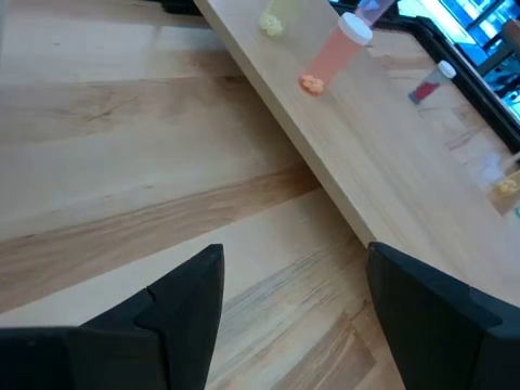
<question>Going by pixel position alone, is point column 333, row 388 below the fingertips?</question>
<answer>yes</answer>
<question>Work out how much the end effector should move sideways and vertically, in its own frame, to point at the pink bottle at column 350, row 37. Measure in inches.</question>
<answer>2.0 in to the right; 3.1 in up</answer>
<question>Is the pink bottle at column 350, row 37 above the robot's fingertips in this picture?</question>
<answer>yes</answer>
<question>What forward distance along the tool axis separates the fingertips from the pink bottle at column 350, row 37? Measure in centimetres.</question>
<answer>~18.0 cm</answer>
